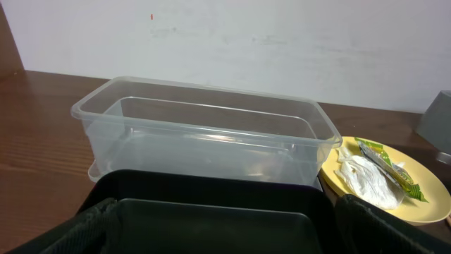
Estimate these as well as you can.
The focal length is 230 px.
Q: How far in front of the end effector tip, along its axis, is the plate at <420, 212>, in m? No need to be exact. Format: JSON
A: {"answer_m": 0.16}
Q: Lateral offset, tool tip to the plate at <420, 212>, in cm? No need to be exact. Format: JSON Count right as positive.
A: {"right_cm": 27}
